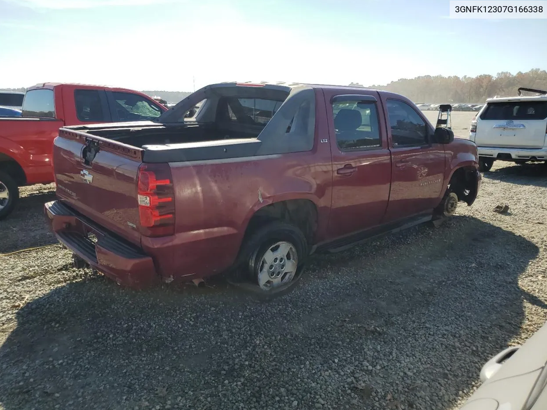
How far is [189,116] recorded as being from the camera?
5.27 metres

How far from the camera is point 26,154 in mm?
5832

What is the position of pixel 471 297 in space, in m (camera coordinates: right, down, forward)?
(1.90, 0.89, 3.87)

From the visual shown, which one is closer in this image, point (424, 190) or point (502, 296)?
point (502, 296)

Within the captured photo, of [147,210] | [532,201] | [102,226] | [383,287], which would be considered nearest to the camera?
[147,210]

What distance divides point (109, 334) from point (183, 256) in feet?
2.83

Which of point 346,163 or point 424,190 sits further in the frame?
point 424,190

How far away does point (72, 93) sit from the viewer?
648cm

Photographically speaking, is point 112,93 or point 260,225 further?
point 112,93

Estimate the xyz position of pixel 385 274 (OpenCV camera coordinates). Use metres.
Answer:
(1.19, 0.74, 4.29)

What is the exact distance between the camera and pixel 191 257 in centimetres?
299

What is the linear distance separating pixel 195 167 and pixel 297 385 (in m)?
1.62

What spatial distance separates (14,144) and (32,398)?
177 inches

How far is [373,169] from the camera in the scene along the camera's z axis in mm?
4177

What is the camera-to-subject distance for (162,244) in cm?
280

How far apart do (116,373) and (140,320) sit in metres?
0.64

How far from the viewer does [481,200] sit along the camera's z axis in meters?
7.43

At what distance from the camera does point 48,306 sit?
3408 millimetres

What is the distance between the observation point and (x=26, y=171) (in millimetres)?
5889

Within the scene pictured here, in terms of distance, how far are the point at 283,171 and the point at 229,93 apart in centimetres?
161

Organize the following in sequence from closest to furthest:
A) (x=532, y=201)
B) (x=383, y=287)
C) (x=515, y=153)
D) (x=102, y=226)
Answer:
(x=102, y=226) → (x=383, y=287) → (x=532, y=201) → (x=515, y=153)

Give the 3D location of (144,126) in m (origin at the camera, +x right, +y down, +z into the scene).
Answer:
(-1.43, -0.87, 4.44)

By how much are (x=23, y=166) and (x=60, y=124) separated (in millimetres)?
853
